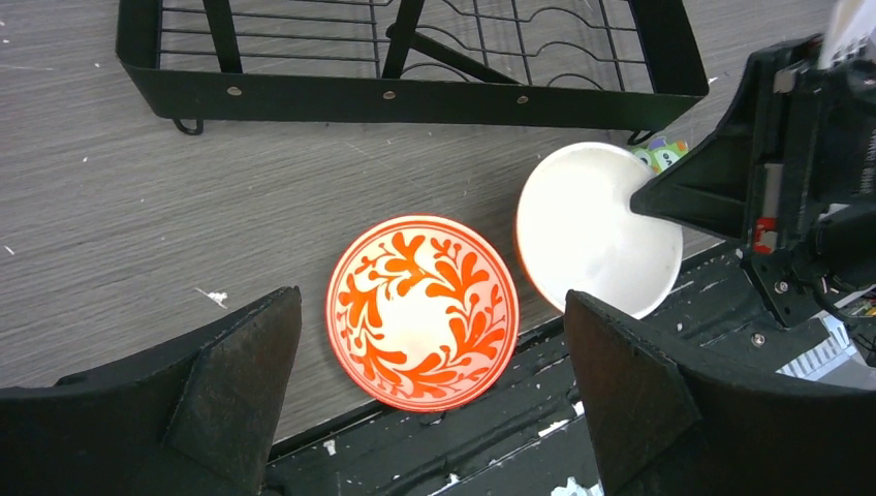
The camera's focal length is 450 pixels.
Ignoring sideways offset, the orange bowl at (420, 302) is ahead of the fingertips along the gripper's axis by 8.7 centimetres.
